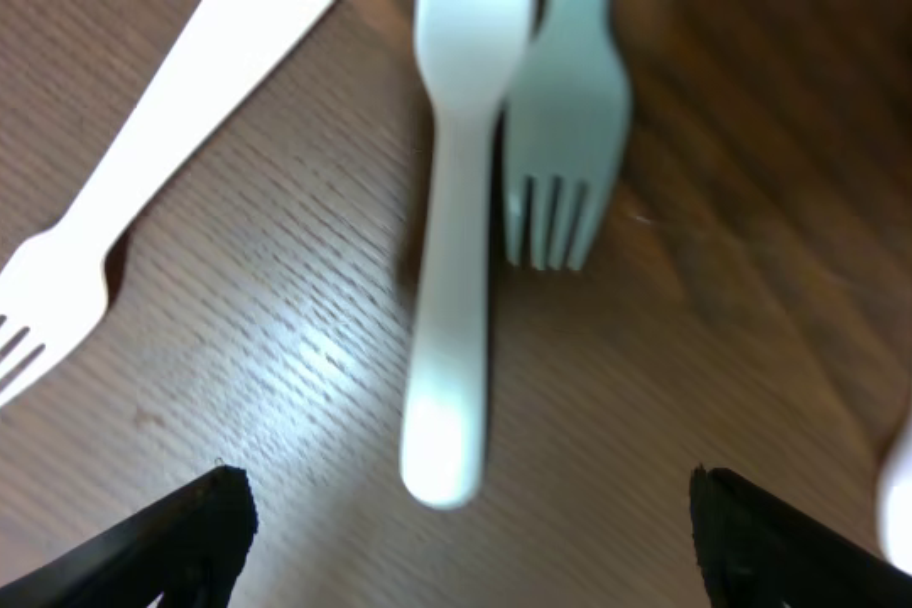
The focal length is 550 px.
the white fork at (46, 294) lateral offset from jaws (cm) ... left 11.2
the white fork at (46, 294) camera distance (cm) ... 14.6
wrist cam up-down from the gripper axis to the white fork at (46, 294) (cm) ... up 1.0
